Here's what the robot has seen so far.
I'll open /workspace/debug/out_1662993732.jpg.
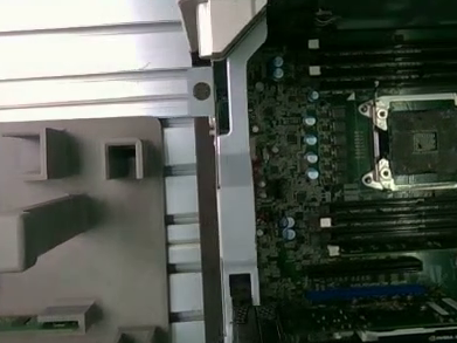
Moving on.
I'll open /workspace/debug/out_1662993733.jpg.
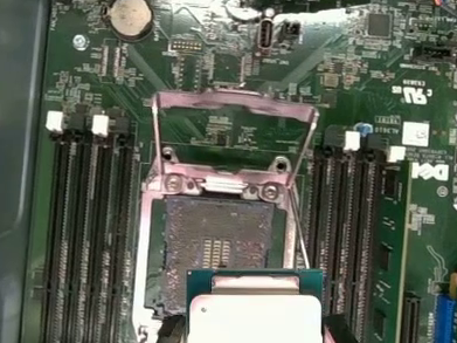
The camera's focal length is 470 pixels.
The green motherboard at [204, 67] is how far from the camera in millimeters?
About 226 millimeters.
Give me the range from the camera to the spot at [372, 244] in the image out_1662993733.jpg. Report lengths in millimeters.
I'd estimate 228 millimeters.
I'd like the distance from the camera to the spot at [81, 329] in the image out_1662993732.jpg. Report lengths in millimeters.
Looks like 353 millimeters.
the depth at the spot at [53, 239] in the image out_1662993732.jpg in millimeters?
It's about 297 millimeters away.
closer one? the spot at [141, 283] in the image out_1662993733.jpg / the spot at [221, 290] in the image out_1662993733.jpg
Should be the spot at [221, 290] in the image out_1662993733.jpg.
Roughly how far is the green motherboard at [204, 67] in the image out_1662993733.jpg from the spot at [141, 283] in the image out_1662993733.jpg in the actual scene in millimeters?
Estimated: 110 millimeters.
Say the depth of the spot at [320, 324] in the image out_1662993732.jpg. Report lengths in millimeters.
Around 309 millimeters.
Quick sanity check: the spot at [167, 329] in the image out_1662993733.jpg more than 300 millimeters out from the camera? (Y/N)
N
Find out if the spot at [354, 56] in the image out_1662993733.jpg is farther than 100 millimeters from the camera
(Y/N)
Y
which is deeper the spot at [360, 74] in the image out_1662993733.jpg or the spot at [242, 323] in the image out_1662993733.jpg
I'd go with the spot at [360, 74] in the image out_1662993733.jpg.
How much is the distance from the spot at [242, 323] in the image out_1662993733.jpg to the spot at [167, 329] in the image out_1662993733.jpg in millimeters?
24 millimeters
